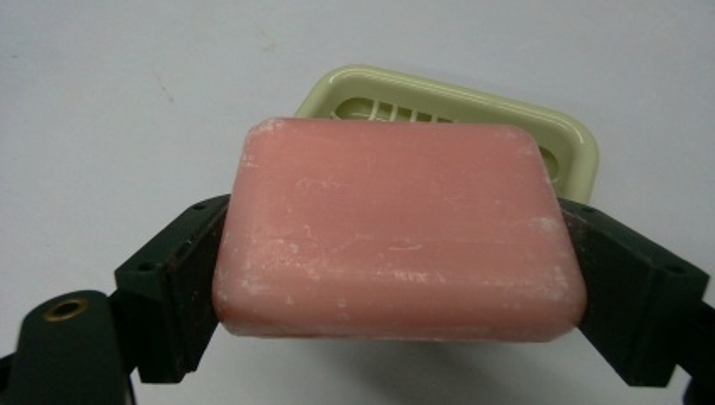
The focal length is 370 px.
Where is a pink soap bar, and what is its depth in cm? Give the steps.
Position in the image: (395, 233)
Endpoints: (226, 225), (567, 235)
Size in the image = √((567 - 226)² + (235 - 225)²) = 341 px
True size ≈ 6.9 cm
Depth = focal length · true size / size in the image = 370 · 6.9 / 341 = 7.5 cm
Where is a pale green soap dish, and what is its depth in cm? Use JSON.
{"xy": [361, 91], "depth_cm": 17.8}
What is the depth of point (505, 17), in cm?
22.3
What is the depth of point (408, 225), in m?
0.073
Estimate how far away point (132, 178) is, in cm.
20.5
